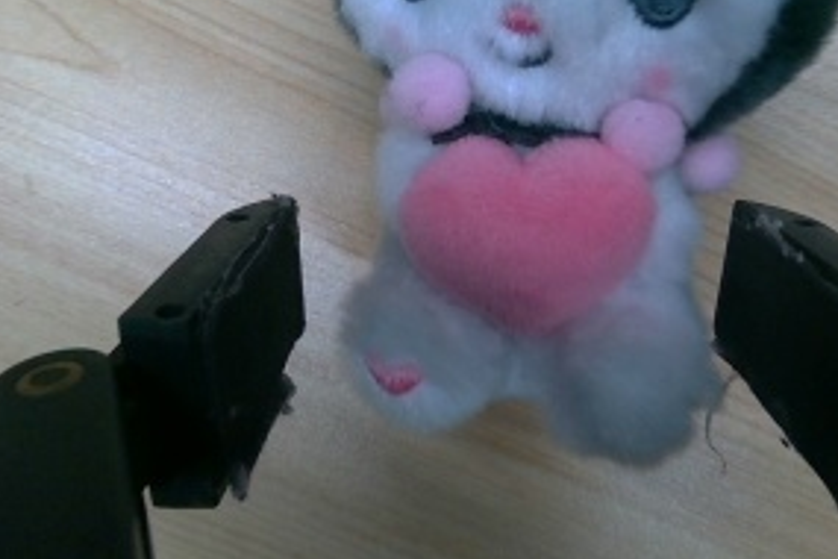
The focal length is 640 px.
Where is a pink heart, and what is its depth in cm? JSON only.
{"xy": [527, 210], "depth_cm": 7.5}
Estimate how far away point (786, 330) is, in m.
0.08
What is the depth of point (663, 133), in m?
0.08
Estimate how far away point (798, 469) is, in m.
0.13
